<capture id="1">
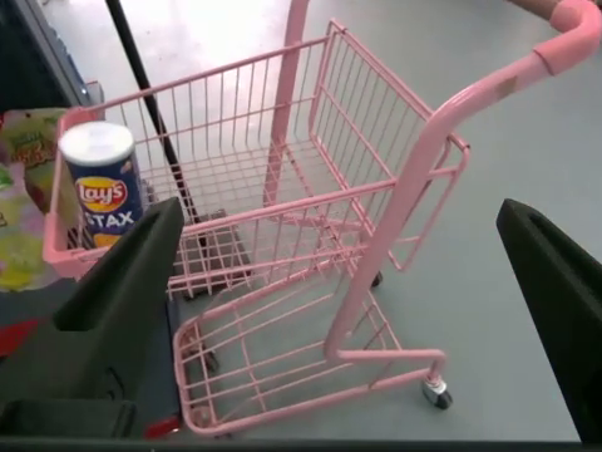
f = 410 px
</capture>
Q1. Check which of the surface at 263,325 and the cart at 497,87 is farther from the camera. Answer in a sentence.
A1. The surface at 263,325 lies farther out.

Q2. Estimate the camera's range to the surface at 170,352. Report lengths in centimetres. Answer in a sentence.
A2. It's 100.2 cm away.

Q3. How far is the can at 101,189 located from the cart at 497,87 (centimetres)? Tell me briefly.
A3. Roughly 39.3 cm.

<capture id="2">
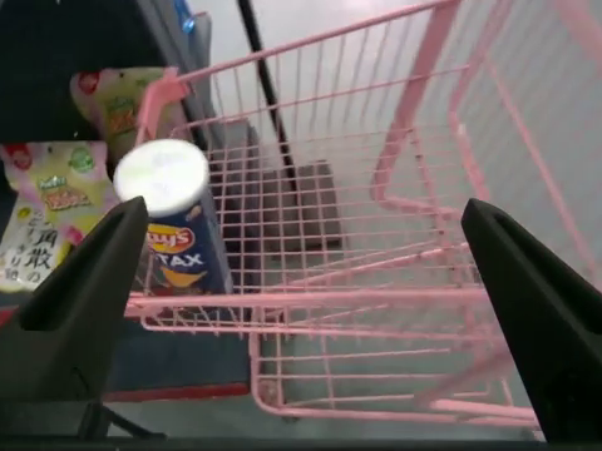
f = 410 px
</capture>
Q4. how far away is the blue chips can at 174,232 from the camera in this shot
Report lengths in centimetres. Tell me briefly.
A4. Roughly 31.4 cm from the viewpoint.

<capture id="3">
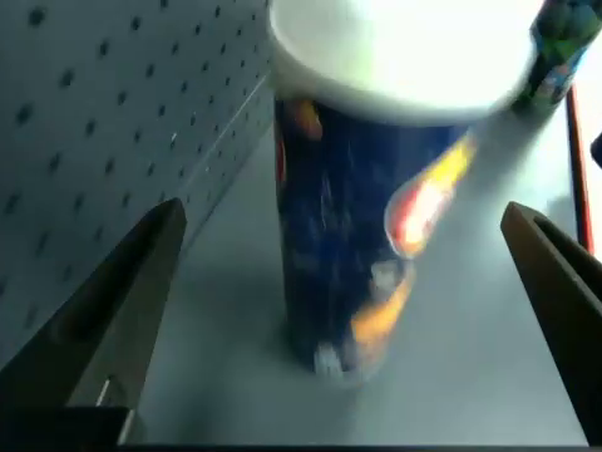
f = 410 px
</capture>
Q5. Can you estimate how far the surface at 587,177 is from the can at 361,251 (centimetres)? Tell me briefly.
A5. Best guess: 33.0 cm.

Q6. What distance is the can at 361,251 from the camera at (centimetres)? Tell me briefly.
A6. Depth: 14.4 cm.

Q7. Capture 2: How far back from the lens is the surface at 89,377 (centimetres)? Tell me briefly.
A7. Estimated at 8.3 cm.

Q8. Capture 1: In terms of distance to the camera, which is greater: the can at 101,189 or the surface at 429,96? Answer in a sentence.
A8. The surface at 429,96 is more distant.

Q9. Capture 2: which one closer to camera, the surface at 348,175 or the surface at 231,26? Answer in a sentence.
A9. The surface at 348,175 is nearer the lens.

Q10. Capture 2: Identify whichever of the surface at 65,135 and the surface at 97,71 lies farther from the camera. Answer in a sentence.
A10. The more distant is the surface at 65,135.

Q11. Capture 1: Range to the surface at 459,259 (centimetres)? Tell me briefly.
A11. About 131.7 cm.

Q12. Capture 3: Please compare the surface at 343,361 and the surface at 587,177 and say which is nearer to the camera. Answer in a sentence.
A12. That would be the surface at 343,361.

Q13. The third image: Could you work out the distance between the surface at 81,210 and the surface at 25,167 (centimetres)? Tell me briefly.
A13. Just about 3.9 cm.

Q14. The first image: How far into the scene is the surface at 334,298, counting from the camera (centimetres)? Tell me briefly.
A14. Roughly 120.3 cm from the viewpoint.

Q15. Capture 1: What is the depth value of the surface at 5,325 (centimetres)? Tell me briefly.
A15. 63.2 cm from the camera.

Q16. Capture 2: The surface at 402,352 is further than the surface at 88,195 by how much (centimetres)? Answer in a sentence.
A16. The surface at 402,352 is farther by 45.3 cm.

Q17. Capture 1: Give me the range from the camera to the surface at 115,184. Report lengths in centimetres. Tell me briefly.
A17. 42.0 cm from the camera.

